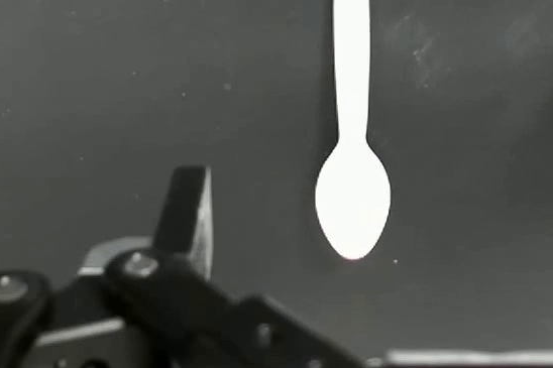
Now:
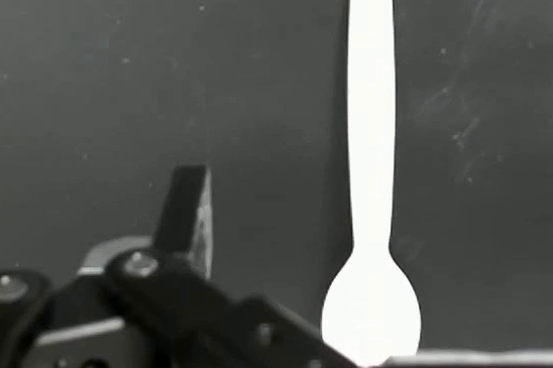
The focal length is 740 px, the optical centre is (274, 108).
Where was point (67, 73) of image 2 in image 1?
[120, 9]
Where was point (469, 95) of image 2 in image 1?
[425, 22]
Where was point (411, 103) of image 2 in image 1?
[381, 28]
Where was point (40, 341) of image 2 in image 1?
on the gripper
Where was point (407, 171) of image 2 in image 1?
[378, 81]
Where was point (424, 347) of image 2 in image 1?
[392, 215]
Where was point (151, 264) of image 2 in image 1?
on the gripper
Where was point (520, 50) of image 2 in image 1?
out of view
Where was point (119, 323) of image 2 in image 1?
on the gripper
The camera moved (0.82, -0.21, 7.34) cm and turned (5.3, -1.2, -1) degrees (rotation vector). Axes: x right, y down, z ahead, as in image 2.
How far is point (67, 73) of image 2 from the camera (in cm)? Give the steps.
Match in image 1: (120, 9)
Lens distortion: small
With the camera's turn undone = (120, 9) rotated by (-5.3, 1.2, 1) degrees = (138, 76)
Parallax in x = 138 - 67 = 71 px
Pixels from centre = 138 - 274 = -136 px
Depth = (focal length * move right - pixels from centre * move ahead) / parallax = (740 * 0.82 - (-136) * 7.34) / 71 = (606.8 - (-998.24)) / 71 = 1605.04 / 71 = 22.6 cm
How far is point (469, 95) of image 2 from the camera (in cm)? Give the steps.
Match in image 1: (425, 22)
Lens distortion: small
With the camera's turn undone = (425, 22) rotated by (-5.3, 1.2, 1) degrees = (441, 93)
Parallax in x = 441 - 469 = -28 px
Pixels from centre = 441 - 274 = 167 px
Depth = (focal length * move right - pixels from centre * move ahead) / parallax = (740 * 0.82 - 167 * 7.34) / (-28) = (606.8 - 1225.78) / (-28) = -618.98 / (-28) = 22.1 cm
